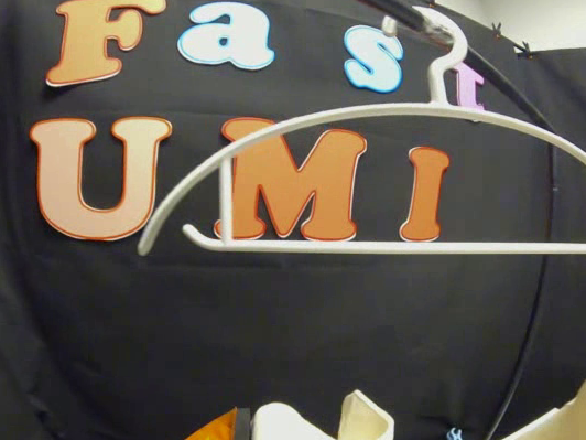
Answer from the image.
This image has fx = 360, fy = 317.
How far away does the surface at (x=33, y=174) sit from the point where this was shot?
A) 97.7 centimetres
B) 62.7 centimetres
B
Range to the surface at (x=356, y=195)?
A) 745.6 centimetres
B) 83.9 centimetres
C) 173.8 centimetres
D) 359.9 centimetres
B
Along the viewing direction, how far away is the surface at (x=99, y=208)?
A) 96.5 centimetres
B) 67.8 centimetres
B
